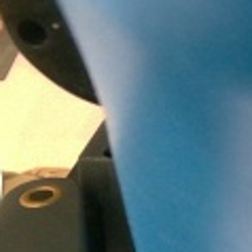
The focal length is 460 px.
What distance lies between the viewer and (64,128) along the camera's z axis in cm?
122.4

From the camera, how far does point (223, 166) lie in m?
0.048

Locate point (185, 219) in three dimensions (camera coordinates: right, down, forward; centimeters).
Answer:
(0.8, 1.2, 5.8)

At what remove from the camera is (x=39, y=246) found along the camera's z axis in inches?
2.90

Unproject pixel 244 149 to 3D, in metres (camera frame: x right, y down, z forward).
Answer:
(0.012, 0.002, 0.045)

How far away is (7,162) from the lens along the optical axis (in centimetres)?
119.6

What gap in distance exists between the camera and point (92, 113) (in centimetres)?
123.4

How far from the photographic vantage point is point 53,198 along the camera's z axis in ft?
0.277

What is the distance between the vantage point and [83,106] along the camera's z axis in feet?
4.120

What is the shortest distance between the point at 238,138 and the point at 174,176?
0.037ft

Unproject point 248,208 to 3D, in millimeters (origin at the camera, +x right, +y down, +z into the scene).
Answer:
(14, 9, 51)

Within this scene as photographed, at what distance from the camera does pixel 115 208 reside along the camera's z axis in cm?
8.8

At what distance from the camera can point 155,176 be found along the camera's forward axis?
0.055 meters
